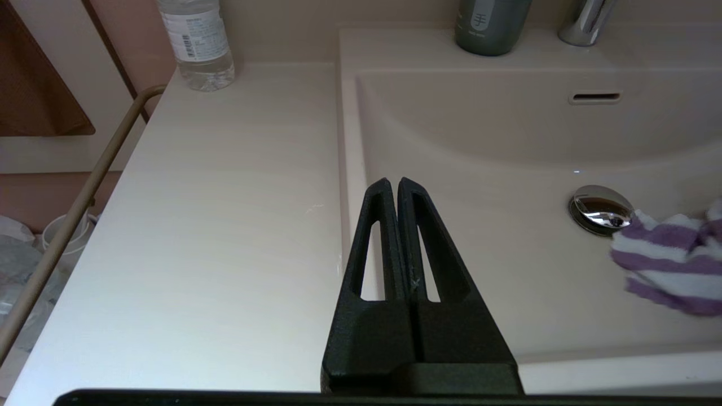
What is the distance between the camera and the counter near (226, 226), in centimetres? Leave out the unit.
33.8
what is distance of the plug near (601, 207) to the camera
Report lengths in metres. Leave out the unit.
0.430
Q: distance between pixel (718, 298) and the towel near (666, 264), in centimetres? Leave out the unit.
5.0
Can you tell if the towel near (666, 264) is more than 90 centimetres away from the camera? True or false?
false
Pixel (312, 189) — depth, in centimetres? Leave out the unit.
36.9
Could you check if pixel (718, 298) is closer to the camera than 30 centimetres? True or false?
false
